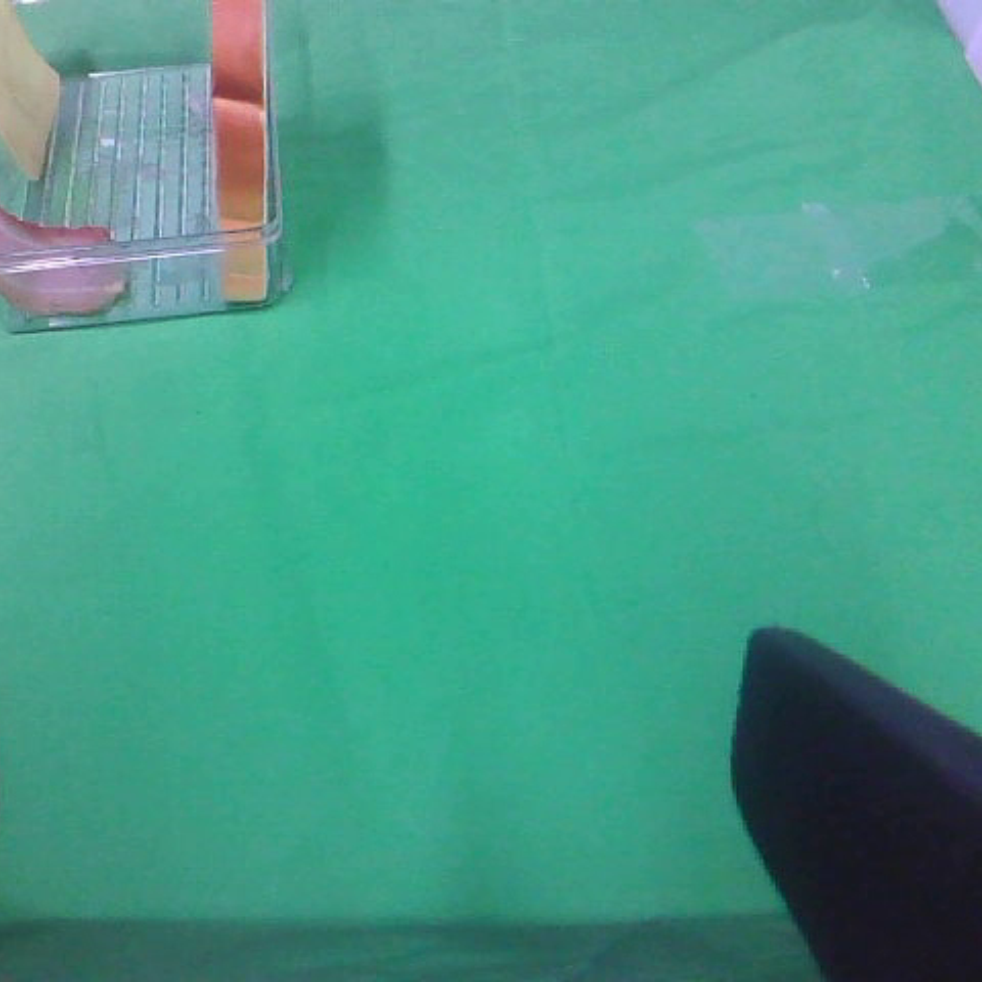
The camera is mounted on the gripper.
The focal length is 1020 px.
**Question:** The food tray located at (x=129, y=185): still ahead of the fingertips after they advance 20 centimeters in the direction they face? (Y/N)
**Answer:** Y

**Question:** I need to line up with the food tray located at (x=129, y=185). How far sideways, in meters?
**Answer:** left by 0.092 meters

